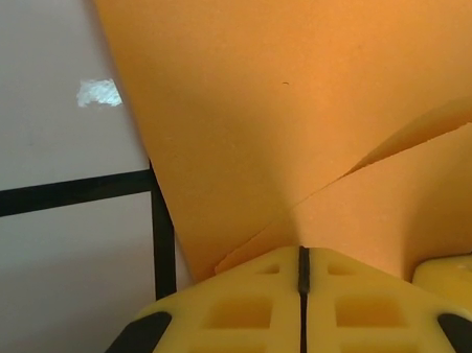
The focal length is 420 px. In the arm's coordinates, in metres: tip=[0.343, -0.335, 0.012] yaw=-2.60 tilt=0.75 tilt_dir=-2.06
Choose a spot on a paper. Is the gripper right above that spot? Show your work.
Paper: at (306, 21)
Spot straight below the gripper: (296, 263)
Error right in the image ≈ 0.002 m
Error up in the image ≈ 0.055 m
Image right, in the arm's axes = (cos(yaw), sin(yaw)) = (cos(-2.60), sin(-2.60)) = (-0.857, -0.516)
Image up, in the arm's axes = (-sin(yaw), cos(yaw)) = (0.516, -0.857)
Move = error right * image right + error up * image up = 0.002 * (-0.857, -0.516) + 0.055 * (0.516, -0.857) = (0.027, -0.048) m
New position = tip + move = (0.343, -0.335) + (0.027, -0.048) = (0.370, -0.383) m
Length of the move = sqrt(0.027^2 + (-0.048)^2) = 0.055 m
Lined up (within 0.02 m)? 0.055 >= 0.02, so no
